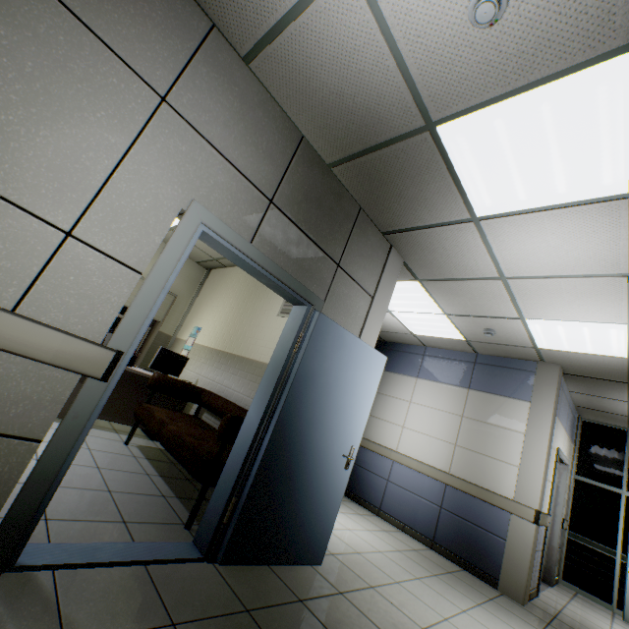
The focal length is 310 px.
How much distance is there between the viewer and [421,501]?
5289 millimetres

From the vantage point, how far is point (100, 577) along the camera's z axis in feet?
5.71

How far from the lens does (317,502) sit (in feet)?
9.21

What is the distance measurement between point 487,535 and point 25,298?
19.5 ft

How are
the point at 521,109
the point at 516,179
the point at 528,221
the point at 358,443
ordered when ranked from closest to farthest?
the point at 521,109 < the point at 516,179 < the point at 528,221 < the point at 358,443

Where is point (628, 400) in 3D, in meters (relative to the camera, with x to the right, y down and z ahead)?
(5.24, 1.43, 5.25)

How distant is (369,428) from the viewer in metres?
6.52

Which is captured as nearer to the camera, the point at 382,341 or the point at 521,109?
the point at 521,109

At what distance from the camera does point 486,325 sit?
4645mm

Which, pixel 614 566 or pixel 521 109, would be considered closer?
pixel 521 109

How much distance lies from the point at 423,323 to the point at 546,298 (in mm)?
2127

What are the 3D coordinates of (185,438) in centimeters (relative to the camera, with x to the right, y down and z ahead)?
(-127, 122, 310)

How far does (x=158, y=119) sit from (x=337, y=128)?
4.23 ft

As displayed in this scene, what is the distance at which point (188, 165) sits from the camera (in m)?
2.04

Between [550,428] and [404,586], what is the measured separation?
3165 millimetres

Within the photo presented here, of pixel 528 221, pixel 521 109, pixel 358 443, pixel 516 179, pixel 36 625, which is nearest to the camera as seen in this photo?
pixel 36 625

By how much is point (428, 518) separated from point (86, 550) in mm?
4951

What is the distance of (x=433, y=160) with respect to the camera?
2416 mm

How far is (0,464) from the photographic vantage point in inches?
59.4

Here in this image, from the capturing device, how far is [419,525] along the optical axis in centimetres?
515

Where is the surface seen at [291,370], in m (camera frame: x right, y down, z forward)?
(-0.20, 0.47, 2.68)

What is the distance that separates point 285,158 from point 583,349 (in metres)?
4.53

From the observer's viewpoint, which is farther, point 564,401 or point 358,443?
point 564,401
